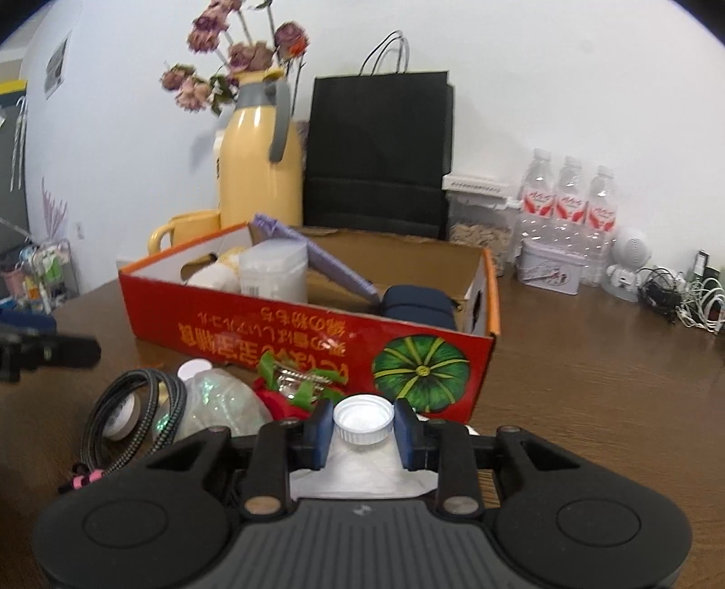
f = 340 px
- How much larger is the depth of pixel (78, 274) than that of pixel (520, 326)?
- Around 92cm
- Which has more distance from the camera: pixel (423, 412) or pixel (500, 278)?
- Pixel (500, 278)
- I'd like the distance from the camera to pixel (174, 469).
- Around 7cm
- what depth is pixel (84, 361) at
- Around 14cm
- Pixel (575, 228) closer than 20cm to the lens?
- No
